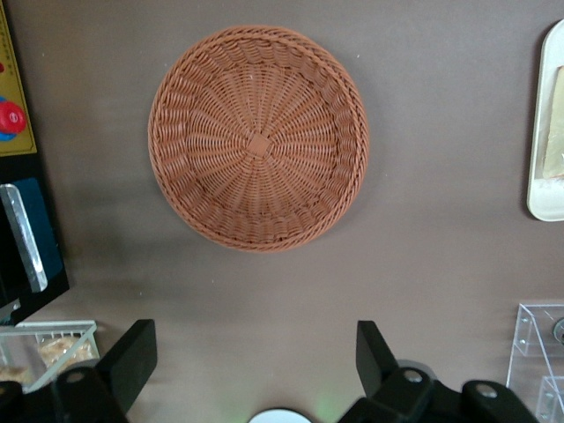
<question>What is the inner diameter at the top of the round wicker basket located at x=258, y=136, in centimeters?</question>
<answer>27.6 cm</answer>
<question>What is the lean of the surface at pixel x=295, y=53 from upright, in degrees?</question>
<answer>27°</answer>
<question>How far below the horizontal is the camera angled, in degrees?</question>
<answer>72°</answer>
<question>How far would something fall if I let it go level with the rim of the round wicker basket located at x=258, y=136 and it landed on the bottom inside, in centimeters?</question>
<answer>4.5 cm</answer>
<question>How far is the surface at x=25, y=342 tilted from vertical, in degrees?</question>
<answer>88°</answer>
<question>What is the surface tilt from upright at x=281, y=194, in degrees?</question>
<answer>90°</answer>
